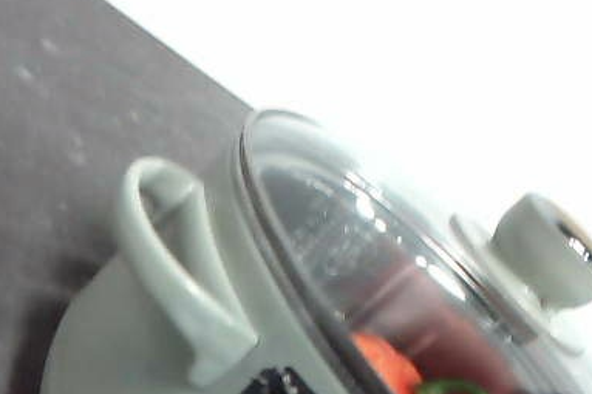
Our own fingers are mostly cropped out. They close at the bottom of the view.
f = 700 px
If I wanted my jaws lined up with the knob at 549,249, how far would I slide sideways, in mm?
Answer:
Right by 100 mm.
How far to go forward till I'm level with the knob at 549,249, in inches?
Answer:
5.0 in.
